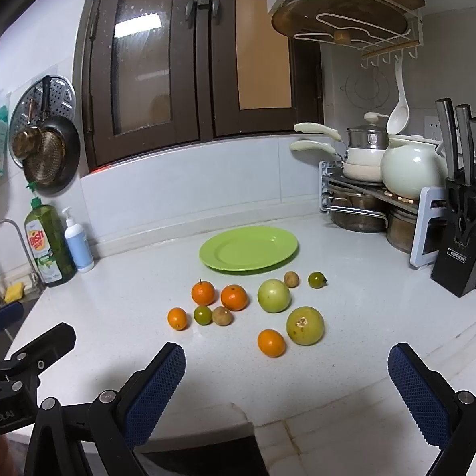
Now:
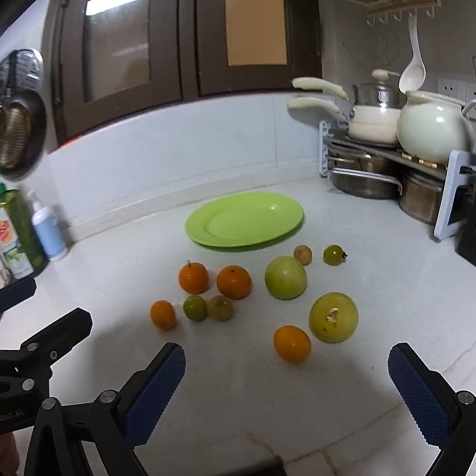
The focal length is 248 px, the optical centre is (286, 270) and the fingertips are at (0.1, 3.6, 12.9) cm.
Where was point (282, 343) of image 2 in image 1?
[263, 341]
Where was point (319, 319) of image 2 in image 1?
[291, 325]
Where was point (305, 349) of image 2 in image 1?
[279, 347]
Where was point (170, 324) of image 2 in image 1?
[183, 326]
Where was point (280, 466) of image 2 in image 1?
[252, 429]
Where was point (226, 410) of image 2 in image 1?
[217, 387]
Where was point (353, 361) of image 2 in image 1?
[318, 360]
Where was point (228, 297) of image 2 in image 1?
[229, 308]
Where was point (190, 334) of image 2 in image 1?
[197, 334]
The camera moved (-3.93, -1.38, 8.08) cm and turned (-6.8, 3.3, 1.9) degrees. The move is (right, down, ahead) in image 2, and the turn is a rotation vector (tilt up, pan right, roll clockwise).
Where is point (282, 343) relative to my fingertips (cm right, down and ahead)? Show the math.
In image 1: (263, 341)
Lens distortion: small
Corrected for the turn = (263, 341) rotated by (6.8, -3.3, -1.9) degrees = (251, 311)
Disparity in y = 311 - 343 = -32 px
Pixels from centre = 311 - 270 = 41 px
Depth = (focal length * move down - pixels from centre * move ahead) / disparity = (248 * (-1.38) - 41 * 8.08) / (-32) = (-342.24 - 331.28) / (-32) = -673.52 / (-32) = 21.0 cm
Right of the camera ≈ -0.4 cm
Down from the camera ≈ 6.4 cm
From the fingertips = (right, down, depth) - fingertips = (-0.4, 6.4, 21.0) - (0.1, 3.6, 12.9) = (-0.5, 2.8, 8.1) cm
Between the fingers? no
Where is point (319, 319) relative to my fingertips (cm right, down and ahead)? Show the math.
In image 1: (291, 325)
Lens distortion: small
Corrected for the turn = (291, 325) rotated by (6.8, -3.3, -1.9) degrees = (278, 295)
Disparity in x = 278 - 319 = -41 px
Pixels from centre = 278 - 286 = -8 px
Depth = (focal length * move right - pixels from centre * move ahead) / disparity = (248 * (-3.93) - (-8) * 8.08) / (-41) = (-974.64 - (-64.64)) / (-41) = -910 / (-41) = 22.2 cm
Right of the camera = (x - centre x) * depth / focal length = (319 - 286) * 22.2 / 248 = 3.0 cm
Down from the camera = (y - centre y) * depth / focal length = (319 - 270) * 22.2 / 248 = 4.4 cm
From the fingertips = (right, down, depth) - fingertips = (3.0, 4.4, 22.2) - (0.1, 3.6, 12.9) = (2.9, 0.8, 9.3) cm
Between the fingers? no
